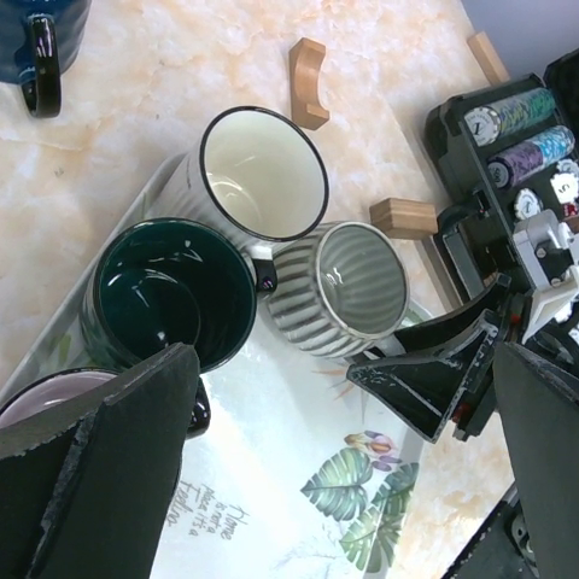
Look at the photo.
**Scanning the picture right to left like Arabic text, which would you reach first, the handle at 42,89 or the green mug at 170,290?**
The green mug

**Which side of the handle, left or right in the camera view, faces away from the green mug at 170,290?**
Left

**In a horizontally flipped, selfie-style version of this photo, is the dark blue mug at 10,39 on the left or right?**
Right

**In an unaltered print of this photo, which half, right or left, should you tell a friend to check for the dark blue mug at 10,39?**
Left

